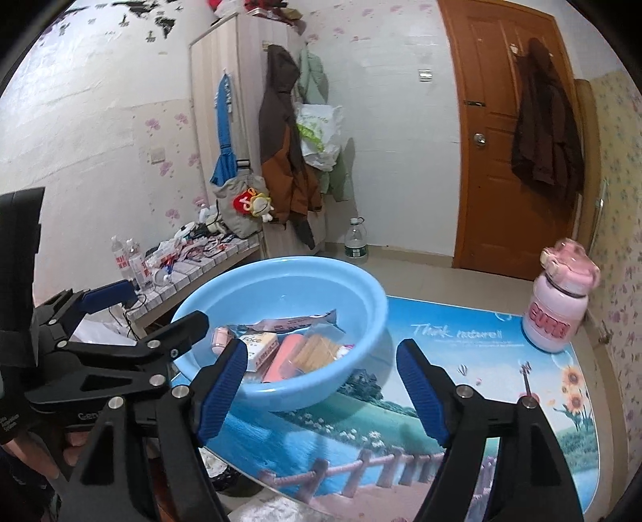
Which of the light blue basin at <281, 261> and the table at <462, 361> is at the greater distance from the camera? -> The light blue basin.
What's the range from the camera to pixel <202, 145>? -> 1169 mm.
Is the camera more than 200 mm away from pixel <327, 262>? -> Yes.
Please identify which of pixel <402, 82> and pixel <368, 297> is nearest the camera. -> Pixel <368, 297>.
